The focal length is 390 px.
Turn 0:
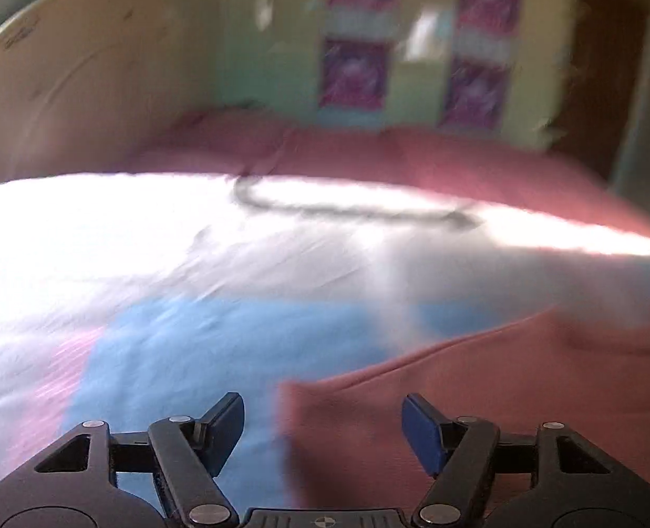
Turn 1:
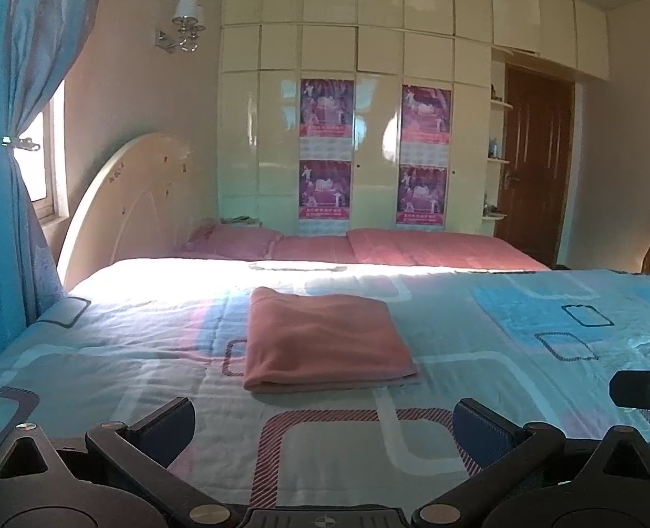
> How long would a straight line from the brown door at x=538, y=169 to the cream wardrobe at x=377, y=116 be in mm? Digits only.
1759
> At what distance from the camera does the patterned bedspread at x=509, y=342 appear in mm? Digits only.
649
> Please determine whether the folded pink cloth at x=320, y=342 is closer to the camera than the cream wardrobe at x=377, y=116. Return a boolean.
true
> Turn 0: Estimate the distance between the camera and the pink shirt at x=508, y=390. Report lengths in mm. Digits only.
160
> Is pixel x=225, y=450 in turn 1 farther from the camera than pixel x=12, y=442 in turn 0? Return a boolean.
true
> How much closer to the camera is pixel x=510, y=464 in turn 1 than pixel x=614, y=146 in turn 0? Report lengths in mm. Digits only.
2570
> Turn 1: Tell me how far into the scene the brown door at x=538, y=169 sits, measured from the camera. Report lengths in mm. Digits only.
3332
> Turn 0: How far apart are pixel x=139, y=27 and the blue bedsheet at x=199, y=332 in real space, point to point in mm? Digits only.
1184
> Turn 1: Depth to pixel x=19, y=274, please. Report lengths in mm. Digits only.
591
